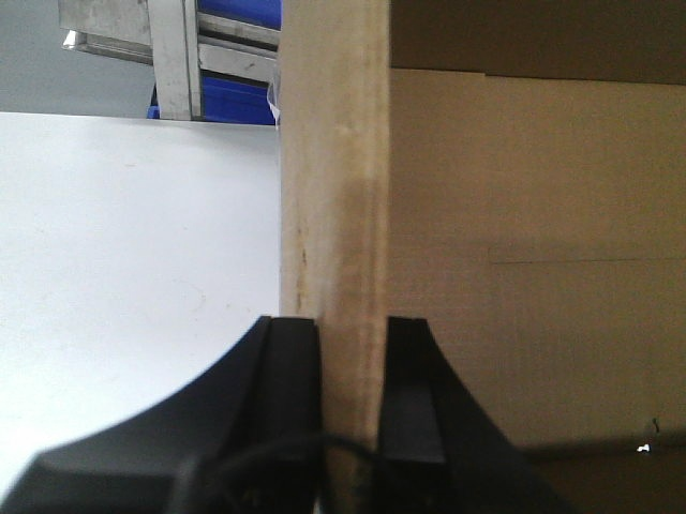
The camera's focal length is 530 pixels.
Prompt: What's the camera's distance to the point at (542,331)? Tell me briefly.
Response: Roughly 34.9 cm from the viewpoint.

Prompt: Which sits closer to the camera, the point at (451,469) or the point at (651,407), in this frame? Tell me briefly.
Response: The point at (451,469).

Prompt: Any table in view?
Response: Yes

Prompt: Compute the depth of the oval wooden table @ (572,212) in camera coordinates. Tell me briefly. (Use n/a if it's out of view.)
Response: n/a

